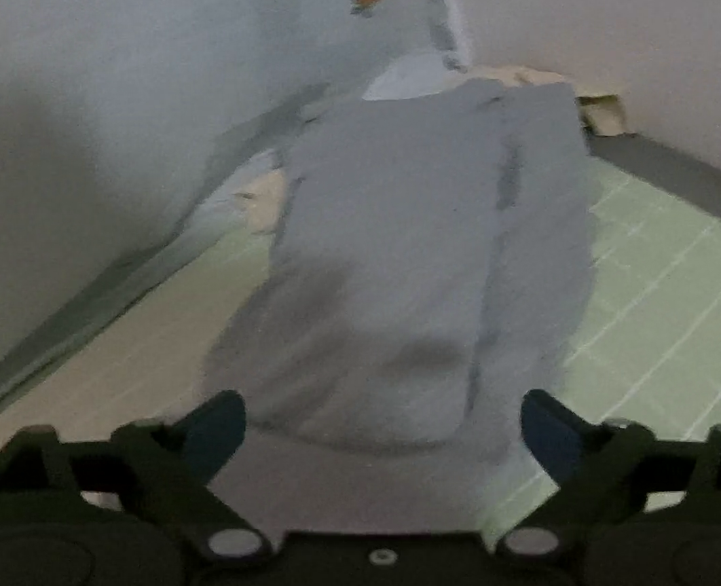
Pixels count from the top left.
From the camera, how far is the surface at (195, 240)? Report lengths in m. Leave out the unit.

0.541

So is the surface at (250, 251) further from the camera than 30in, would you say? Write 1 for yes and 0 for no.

0

